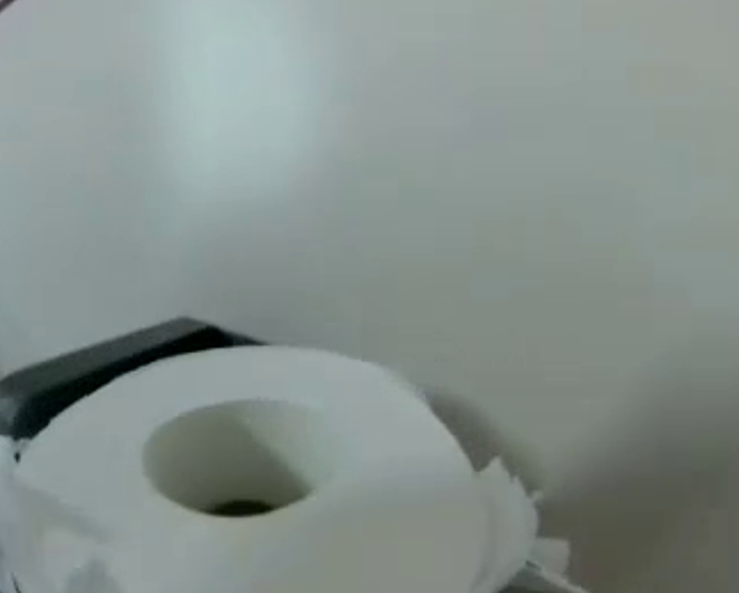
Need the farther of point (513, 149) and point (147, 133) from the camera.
The more distant is point (147, 133).
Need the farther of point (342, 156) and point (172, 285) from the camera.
The more distant is point (172, 285).
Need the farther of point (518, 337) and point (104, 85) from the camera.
The more distant is point (104, 85).
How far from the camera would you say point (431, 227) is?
Roughly 0.120 m from the viewpoint.
